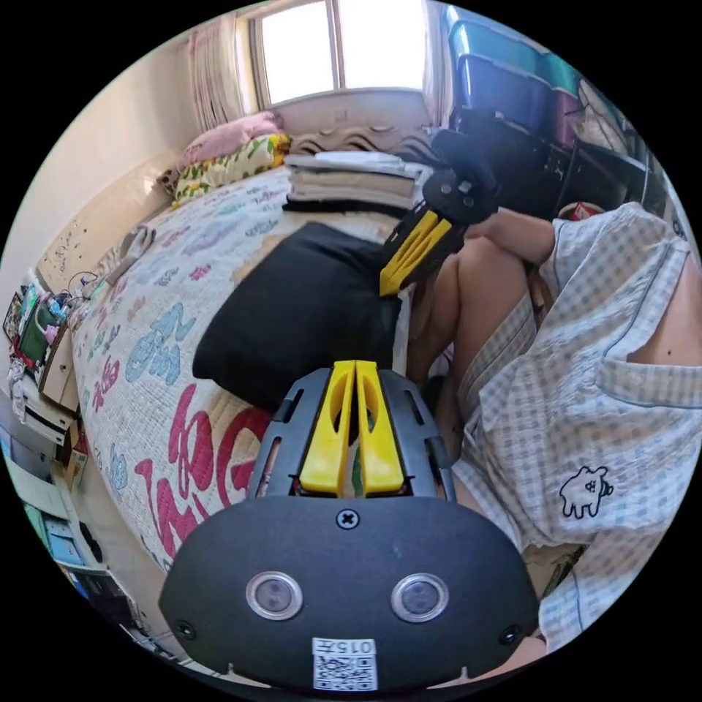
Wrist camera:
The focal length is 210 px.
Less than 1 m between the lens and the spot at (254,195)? Yep.
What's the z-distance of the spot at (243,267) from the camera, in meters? 0.299
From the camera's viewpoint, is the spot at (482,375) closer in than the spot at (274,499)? Nope.
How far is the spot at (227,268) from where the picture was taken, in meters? 0.302
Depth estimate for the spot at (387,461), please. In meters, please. 0.067
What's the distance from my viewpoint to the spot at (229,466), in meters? 0.135
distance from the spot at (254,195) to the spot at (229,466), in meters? 0.794
